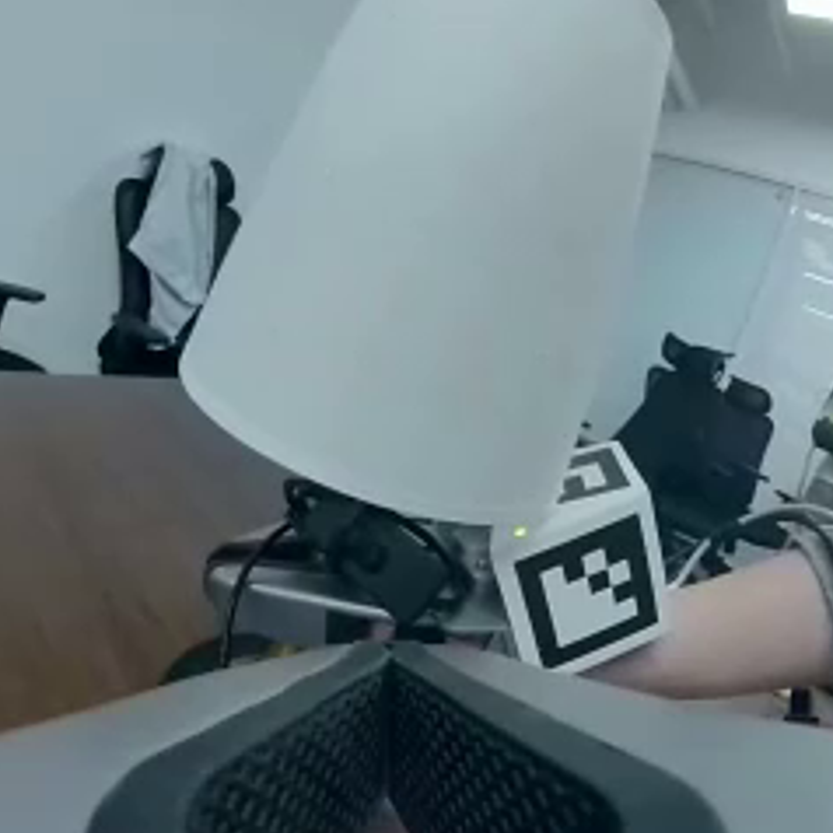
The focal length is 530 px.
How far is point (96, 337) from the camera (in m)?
1.715
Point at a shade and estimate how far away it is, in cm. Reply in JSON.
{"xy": [418, 299], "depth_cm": 13.4}
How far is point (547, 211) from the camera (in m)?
0.136
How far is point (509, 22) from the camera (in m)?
0.127
